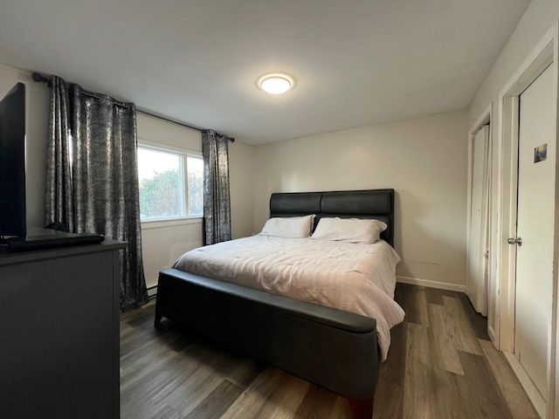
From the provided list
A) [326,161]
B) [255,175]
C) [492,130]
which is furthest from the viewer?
[255,175]

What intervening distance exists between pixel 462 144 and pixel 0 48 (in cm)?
452

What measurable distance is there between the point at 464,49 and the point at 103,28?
2567mm

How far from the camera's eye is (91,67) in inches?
75.4

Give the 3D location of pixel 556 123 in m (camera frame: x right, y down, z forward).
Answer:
(1.32, -0.41, 1.08)

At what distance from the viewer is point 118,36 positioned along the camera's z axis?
61.2 inches

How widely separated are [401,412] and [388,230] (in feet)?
7.06

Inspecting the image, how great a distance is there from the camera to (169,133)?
312cm

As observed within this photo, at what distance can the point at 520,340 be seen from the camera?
1.58 metres

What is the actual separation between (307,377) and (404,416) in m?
0.55

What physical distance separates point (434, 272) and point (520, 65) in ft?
7.92

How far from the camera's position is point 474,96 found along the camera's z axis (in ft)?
8.11

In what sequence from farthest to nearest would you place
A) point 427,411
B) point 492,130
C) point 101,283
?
point 492,130, point 427,411, point 101,283

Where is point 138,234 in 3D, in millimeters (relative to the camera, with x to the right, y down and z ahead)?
(-1658, 293, 2652)

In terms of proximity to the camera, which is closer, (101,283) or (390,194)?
(101,283)

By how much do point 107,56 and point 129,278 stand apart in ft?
7.13

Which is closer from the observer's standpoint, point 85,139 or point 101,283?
point 101,283

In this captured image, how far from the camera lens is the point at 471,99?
2.56m

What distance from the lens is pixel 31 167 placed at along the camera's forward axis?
2.04m

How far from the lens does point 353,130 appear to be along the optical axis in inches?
138

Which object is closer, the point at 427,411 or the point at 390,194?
the point at 427,411

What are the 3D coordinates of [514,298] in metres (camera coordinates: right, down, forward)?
(1.72, 0.66, 1.65)

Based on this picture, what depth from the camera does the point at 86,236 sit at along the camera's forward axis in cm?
81
